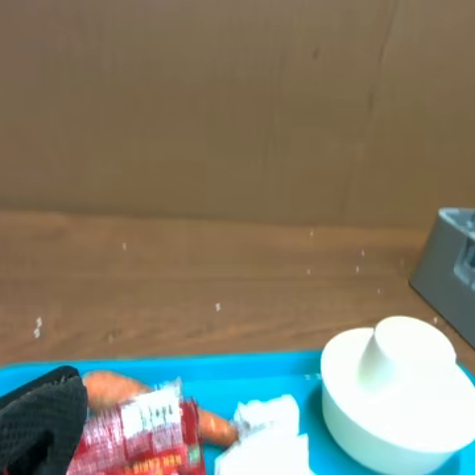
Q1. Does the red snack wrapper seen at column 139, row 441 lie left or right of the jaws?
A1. Left

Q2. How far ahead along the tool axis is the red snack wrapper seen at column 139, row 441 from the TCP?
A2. 4.2in

